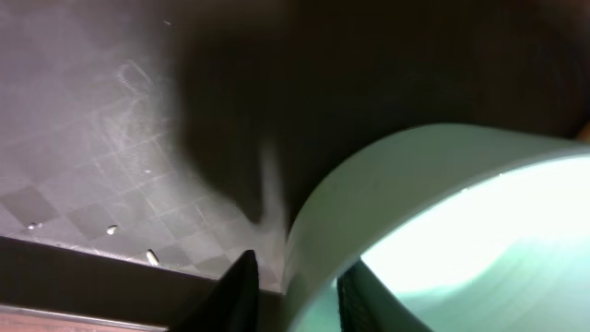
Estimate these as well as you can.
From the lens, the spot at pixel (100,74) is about 77 millimetres away.
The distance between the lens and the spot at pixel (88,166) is 88 millimetres.
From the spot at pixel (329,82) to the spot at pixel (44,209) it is 95 millimetres.
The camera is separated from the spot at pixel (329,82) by 89 millimetres.
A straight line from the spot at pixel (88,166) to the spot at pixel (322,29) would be 78 millimetres long.
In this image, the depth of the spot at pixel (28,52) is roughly 73 millimetres.
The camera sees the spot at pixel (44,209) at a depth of 91 millimetres.
